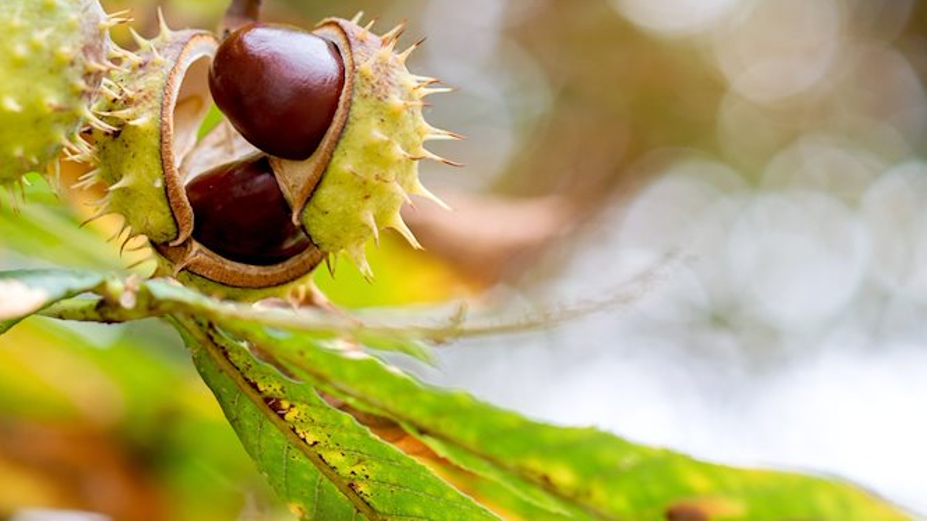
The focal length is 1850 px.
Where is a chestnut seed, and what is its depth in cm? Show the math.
Location: (278, 87)
Edges: (229, 34), (323, 136)
Apparent size = sqrt((323 - 229)**2 + (136 - 34)**2) = 139 px
True size ~ 3.0 cm
Depth = focal length * true size / apparent size = 1850 * 3.0 / 139 = 39.9 cm
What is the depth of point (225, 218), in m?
0.398
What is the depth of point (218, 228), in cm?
39.8
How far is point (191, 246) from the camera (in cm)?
39.3
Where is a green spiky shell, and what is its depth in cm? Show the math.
Location: (370, 148)
Edges: (351, 257), (390, 34)
Apparent size = sqrt((390 - 351)**2 + (257 - 34)**2) = 226 px
True size ~ 4.9 cm
Depth = focal length * true size / apparent size = 1850 * 4.9 / 226 = 40.1 cm
